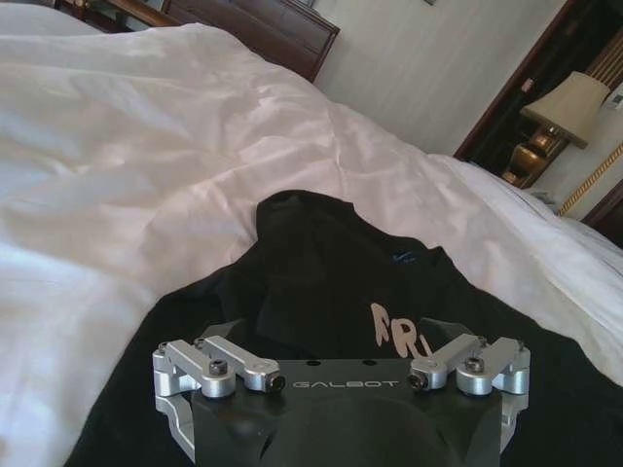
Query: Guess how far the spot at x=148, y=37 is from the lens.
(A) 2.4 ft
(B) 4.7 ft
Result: A
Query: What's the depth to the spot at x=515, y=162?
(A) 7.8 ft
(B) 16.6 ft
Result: A
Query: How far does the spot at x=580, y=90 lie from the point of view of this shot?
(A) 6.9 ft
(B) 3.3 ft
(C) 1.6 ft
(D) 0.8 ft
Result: A
